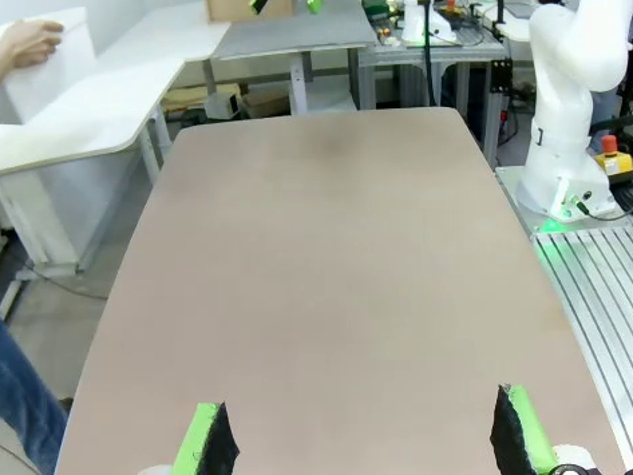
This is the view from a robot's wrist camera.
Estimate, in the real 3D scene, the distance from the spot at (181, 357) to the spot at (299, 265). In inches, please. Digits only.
8.1
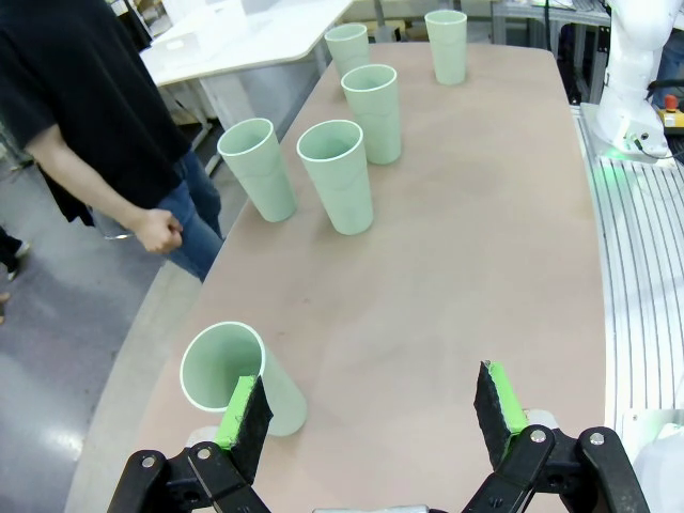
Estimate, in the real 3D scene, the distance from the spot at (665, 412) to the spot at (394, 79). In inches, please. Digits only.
27.4
